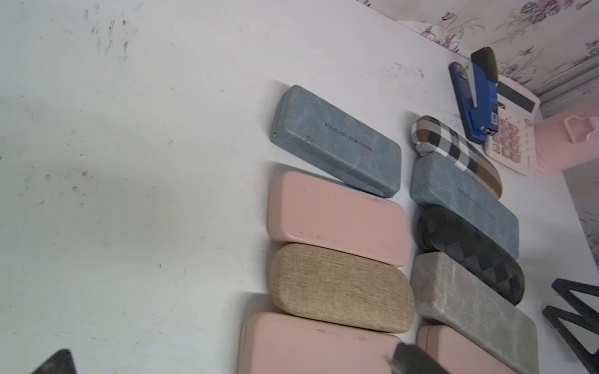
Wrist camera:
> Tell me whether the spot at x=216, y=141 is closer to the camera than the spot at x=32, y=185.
No.
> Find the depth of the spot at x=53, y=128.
Approximately 24.4 centimetres.
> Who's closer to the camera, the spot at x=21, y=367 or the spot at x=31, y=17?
The nearer one is the spot at x=21, y=367.
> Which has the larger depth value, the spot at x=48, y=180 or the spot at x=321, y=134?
My answer is the spot at x=321, y=134.
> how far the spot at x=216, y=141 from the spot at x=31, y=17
20.9 centimetres
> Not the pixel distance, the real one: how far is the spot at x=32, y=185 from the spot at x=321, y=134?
They're about 28.1 centimetres apart.
